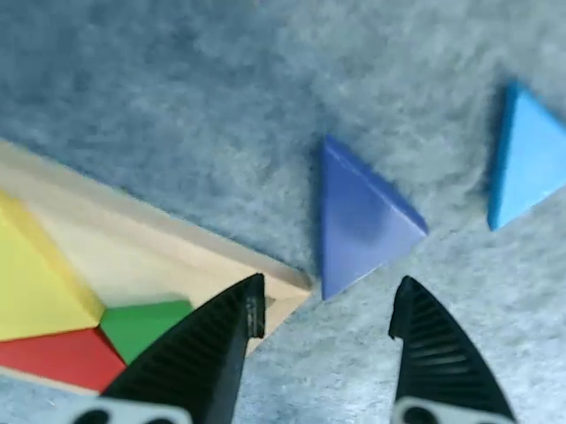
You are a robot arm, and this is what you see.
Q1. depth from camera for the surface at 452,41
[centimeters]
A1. About 10 centimeters

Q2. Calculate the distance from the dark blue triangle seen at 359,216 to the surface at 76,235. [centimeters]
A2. About 9 centimeters

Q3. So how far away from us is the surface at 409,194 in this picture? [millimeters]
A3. About 129 millimeters

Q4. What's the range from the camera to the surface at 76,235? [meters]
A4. About 0.14 meters

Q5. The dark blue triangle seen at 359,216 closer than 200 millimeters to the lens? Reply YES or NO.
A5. YES

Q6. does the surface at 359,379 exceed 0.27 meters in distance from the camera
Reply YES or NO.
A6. NO

